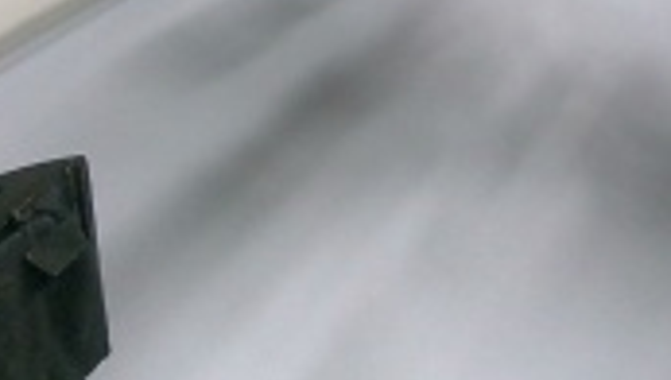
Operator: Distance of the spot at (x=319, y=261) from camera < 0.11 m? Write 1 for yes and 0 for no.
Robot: 0
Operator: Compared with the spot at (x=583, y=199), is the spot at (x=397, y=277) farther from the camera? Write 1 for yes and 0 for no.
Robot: 0
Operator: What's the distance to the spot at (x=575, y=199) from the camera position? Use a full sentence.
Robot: From the look of it, the spot at (x=575, y=199) is 0.305 m from the camera.
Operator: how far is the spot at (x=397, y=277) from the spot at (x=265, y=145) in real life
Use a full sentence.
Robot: The Euclidean distance from the spot at (x=265, y=145) to the spot at (x=397, y=277) measures 0.060 m.
